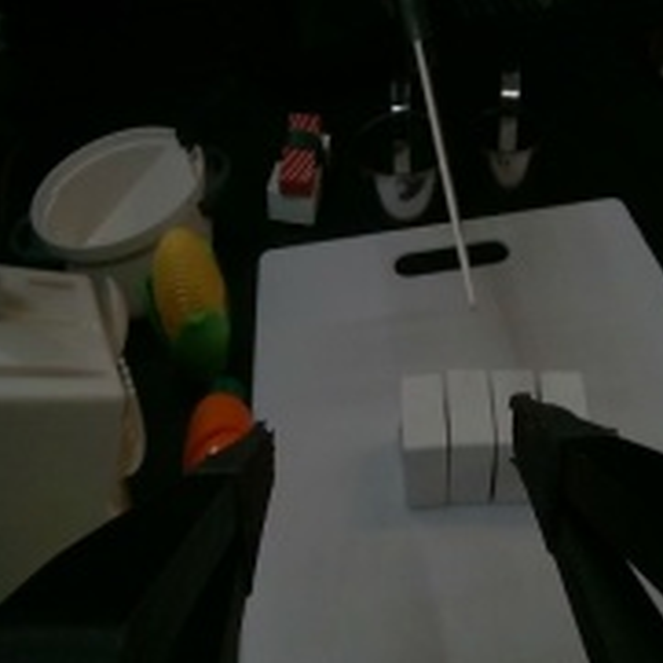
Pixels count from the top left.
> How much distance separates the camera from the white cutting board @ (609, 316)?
34.8 cm or so.
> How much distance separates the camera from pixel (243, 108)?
57.2 cm or so.
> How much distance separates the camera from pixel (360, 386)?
34.1 cm or so.
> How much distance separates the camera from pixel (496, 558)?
26.7 cm or so.
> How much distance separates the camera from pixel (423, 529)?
28.1 cm or so.
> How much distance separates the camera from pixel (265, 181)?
48.8 cm or so.
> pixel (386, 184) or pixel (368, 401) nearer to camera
Pixel (368, 401) is nearer.
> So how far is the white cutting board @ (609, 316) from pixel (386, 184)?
Around 17.0 cm, point to point.
